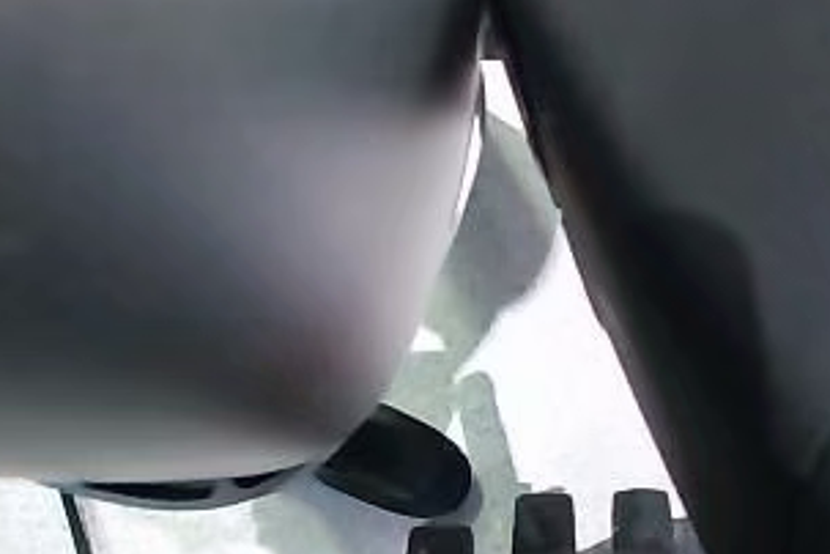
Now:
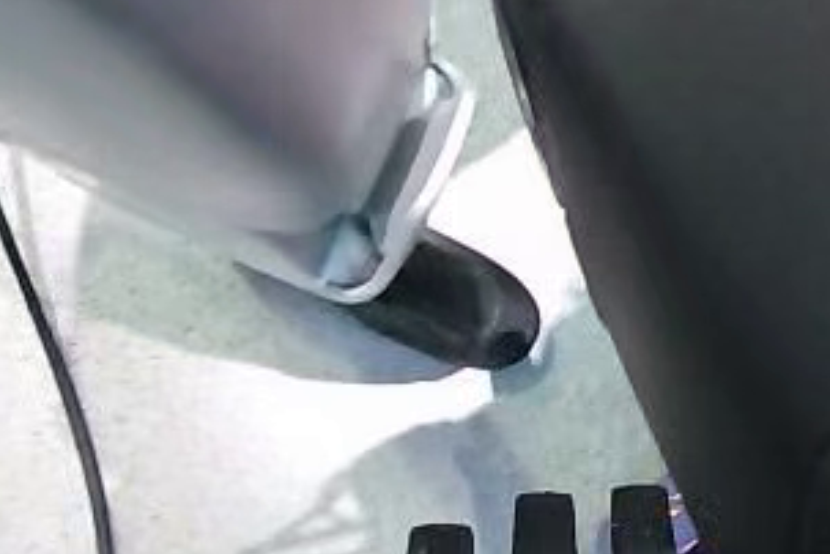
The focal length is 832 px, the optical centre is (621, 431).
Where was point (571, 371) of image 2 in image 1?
[498, 529]
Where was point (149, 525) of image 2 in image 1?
out of view
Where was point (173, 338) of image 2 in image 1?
[169, 520]
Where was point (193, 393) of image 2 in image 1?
out of view
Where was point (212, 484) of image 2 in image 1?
out of view
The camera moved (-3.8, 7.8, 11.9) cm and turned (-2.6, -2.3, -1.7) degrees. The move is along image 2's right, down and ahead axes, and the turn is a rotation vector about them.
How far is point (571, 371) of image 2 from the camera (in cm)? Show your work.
Match in image 1: (498, 529)
Lens distortion: small
Corrected for the turn = (498, 529) rotated by (2.6, 2.3, 1.7) degrees = (530, 487)
Shift in y = 487 - 371 = 116 px
Pixels from centre = 487 - 431 = 56 px
Depth = (focal length * move down - pixels from centre * move ahead) / shift = (832 * 7.8 - 56 * 11.9) / 116 = (6489.6 - 666.4) / 116 = 5823.2 / 116 = 50.2 cm
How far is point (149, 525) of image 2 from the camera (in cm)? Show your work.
Match in image 1: out of view, so can't triangulate
Depth by eye ~ 47.0 cm
